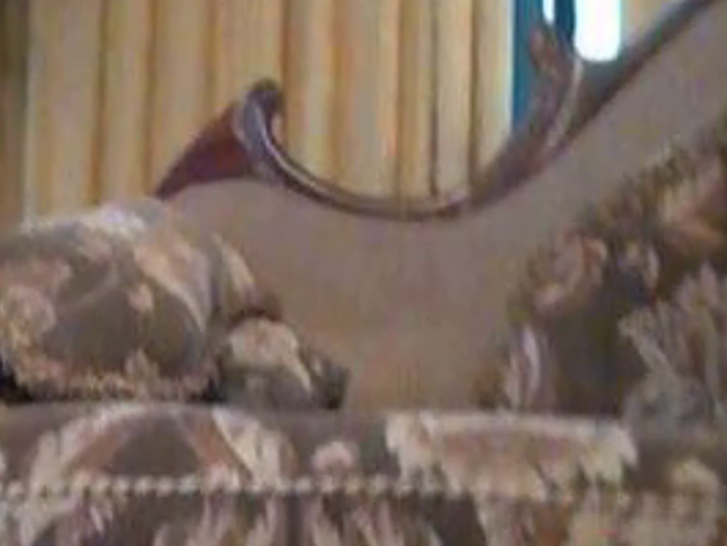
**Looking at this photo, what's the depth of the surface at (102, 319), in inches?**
42.5 in

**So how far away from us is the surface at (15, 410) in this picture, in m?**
1.029 m

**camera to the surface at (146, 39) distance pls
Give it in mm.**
2630 mm

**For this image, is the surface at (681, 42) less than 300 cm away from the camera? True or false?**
True

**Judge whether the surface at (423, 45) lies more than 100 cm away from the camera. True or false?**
True

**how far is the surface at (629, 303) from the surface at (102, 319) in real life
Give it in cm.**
80.1 cm

